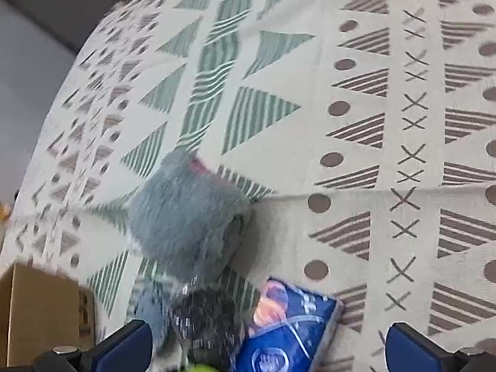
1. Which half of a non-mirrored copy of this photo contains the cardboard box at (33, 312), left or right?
left
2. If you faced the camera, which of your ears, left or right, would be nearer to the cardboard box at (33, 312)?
right
